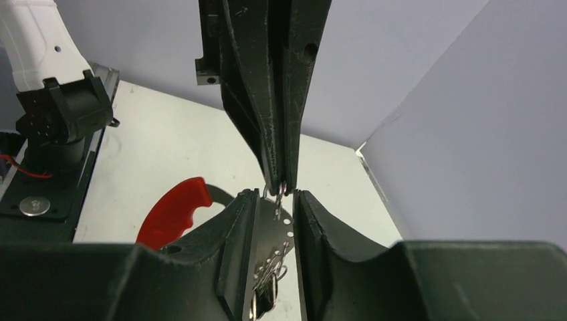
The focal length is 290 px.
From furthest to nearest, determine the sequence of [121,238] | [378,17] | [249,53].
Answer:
[378,17], [121,238], [249,53]

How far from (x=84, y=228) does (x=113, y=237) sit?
0.122 ft

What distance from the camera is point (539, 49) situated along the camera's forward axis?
0.596m

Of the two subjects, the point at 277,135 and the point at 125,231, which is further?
the point at 125,231

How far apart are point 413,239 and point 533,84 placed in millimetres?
445

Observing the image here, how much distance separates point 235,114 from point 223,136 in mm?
496

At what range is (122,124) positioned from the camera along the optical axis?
0.544 meters

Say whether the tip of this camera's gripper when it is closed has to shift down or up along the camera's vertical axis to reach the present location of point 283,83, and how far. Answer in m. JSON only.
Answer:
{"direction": "up", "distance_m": 0.059}

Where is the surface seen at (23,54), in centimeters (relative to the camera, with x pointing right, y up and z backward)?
(-28.1, 11.5, -31.2)

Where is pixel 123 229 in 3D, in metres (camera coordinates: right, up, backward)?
(-0.223, -0.097, -0.407)

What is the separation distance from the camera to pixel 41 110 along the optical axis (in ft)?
1.074

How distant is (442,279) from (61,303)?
4.0 centimetres

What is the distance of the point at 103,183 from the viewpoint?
1.448 ft

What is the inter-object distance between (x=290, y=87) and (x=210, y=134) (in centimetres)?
52.9

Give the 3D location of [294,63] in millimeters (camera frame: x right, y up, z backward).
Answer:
(7, 50, -152)

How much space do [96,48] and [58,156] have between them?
0.321 meters

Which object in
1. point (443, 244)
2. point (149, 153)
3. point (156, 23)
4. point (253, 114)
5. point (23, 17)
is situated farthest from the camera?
point (156, 23)

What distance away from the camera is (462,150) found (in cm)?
70.3

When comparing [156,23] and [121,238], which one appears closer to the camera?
[121,238]

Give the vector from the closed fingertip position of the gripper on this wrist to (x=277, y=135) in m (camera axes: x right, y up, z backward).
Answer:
(0.001, 0.032, -0.010)

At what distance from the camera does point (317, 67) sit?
0.743 m

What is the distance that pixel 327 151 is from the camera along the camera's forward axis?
87.8 centimetres

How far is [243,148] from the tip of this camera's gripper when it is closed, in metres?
0.539

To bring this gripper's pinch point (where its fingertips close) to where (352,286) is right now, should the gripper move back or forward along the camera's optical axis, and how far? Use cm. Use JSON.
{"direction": "back", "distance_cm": 9.9}

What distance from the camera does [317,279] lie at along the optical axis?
0.078 metres

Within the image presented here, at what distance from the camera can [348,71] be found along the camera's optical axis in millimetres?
770

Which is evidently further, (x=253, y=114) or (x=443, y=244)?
(x=253, y=114)
